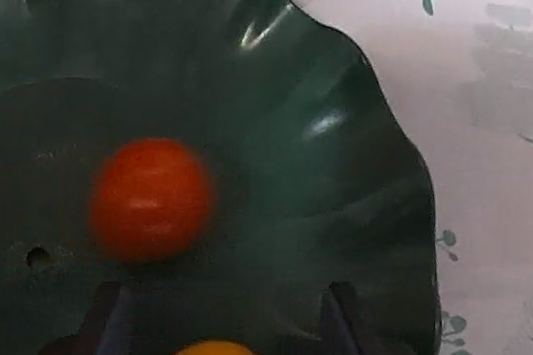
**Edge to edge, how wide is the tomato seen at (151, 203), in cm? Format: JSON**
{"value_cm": 3.3}

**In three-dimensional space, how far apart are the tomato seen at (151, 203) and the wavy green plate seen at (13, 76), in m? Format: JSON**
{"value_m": 0.092}

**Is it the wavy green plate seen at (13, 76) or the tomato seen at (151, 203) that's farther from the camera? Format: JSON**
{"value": "wavy green plate"}

